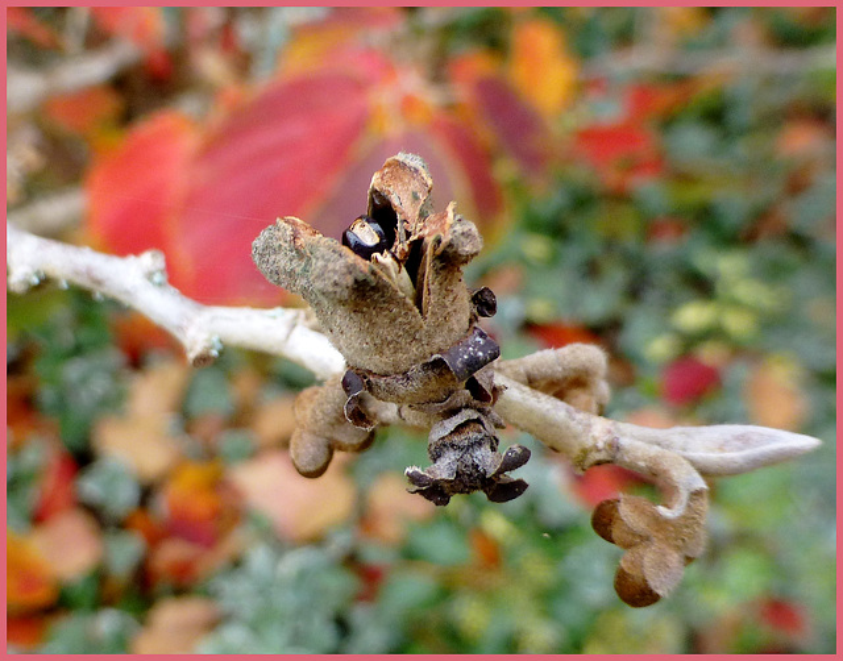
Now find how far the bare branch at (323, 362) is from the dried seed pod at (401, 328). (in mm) 14mm
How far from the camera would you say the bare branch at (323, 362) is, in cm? 8.1cm
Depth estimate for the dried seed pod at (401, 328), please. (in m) 0.068m
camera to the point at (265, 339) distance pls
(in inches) 3.3in
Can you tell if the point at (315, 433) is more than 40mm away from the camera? yes
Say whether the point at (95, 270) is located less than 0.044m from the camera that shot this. no
